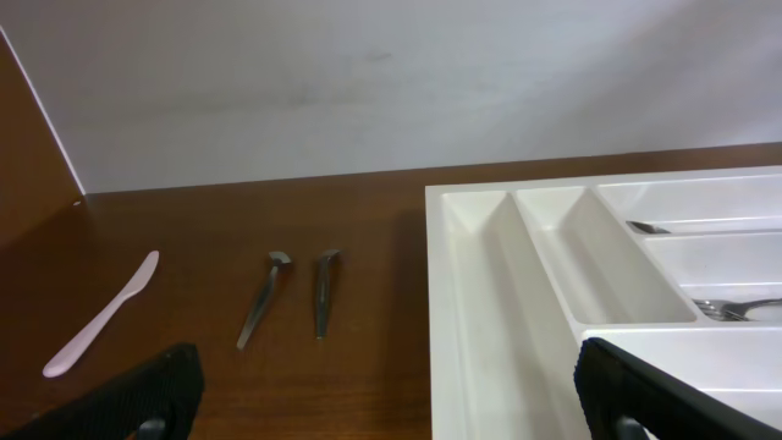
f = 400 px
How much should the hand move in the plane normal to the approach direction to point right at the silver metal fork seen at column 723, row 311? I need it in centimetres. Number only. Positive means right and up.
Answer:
26.3, -12.9
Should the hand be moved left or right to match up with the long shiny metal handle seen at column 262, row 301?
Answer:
left
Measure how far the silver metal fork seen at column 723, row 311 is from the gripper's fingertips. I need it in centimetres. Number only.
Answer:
34.3
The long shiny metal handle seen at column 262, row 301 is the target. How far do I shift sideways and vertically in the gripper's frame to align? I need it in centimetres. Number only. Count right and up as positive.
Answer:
-12.3, -16.0
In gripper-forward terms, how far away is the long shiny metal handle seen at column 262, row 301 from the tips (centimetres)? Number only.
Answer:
23.1
